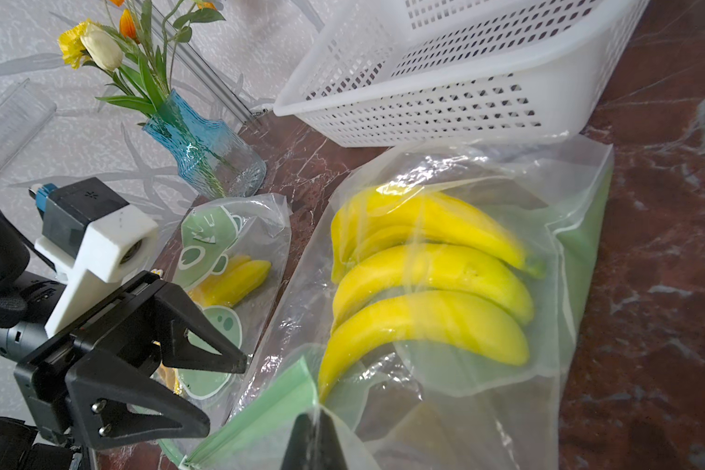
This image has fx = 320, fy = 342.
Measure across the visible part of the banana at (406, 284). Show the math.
Physical size ≈ 13.7 cm
Edge pixels: (338, 286), (522, 283)
Apparent size = √((522 − 338)² + (286 − 283)²) = 184 px
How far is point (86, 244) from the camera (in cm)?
15.7
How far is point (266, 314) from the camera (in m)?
0.369
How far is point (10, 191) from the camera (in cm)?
64.4
